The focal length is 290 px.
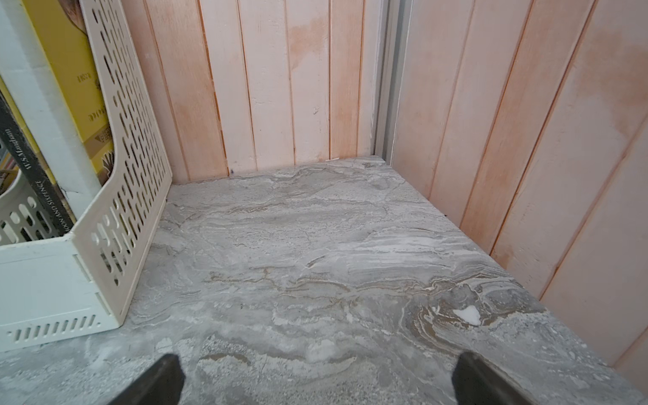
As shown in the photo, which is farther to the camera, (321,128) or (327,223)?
(321,128)

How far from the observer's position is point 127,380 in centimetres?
20.7

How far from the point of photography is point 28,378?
0.685ft

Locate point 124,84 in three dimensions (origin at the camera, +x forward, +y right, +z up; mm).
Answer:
(317, -221, 122)

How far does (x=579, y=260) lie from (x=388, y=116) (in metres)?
0.34

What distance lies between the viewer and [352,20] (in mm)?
440

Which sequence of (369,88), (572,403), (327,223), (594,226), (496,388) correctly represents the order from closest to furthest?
1. (496,388)
2. (572,403)
3. (594,226)
4. (327,223)
5. (369,88)

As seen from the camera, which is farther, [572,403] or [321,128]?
[321,128]

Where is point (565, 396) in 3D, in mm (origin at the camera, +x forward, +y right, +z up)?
(196, 167, -125)

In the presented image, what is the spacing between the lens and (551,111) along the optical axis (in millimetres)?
260

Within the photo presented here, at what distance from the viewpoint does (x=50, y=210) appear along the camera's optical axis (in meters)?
0.26

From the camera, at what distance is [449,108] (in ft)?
1.24

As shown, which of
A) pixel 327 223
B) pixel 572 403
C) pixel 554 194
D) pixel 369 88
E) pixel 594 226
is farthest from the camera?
pixel 369 88

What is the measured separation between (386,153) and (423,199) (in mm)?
143

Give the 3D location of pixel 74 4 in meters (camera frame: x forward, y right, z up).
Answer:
(0.246, -0.215, 0.159)

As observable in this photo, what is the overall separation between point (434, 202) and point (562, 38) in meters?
0.23

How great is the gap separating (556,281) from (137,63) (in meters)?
0.54

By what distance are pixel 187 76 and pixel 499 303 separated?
1.568ft

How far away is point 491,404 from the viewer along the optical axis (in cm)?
7.5

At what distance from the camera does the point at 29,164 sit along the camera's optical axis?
9.26 inches

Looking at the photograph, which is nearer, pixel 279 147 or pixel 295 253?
pixel 295 253

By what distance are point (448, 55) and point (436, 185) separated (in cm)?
16.1

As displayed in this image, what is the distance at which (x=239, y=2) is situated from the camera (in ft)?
1.31
